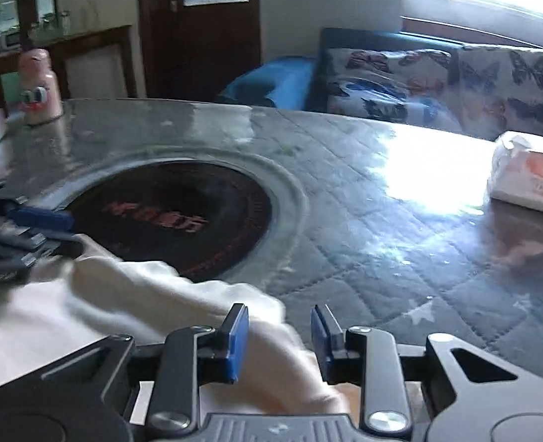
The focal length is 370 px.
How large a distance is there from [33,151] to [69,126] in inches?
4.42

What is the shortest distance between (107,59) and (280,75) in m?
1.52

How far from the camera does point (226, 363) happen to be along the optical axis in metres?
0.09

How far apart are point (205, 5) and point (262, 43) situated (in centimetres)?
59.0

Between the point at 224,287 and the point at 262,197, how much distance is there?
0.15 meters

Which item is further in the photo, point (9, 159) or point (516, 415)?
point (9, 159)

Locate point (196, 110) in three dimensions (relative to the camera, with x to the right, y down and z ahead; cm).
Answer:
(-13.1, -19.3, 61.8)

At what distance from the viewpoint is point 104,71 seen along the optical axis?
2267 mm

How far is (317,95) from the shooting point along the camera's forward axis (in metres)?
1.70

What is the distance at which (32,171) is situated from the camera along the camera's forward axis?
0.44m

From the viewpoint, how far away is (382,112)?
1.48 metres

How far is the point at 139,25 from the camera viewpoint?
212.6cm

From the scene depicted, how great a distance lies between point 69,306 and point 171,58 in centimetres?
254.6

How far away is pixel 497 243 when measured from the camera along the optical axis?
11.32 inches

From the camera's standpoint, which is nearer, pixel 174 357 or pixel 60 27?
pixel 174 357

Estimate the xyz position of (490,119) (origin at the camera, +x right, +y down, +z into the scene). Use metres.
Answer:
(1.031, -0.482, 1.479)

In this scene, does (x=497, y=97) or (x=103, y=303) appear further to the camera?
(x=497, y=97)

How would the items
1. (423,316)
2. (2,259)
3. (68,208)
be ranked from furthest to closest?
(68,208) > (423,316) > (2,259)

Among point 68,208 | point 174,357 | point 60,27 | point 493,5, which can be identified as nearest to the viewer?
point 174,357

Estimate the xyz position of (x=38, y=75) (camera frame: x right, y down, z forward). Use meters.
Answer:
(-0.464, -0.288, 0.590)

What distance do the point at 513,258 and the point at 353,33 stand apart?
5.743ft

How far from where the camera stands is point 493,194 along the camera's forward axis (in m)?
0.35

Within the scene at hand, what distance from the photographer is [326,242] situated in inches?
11.75
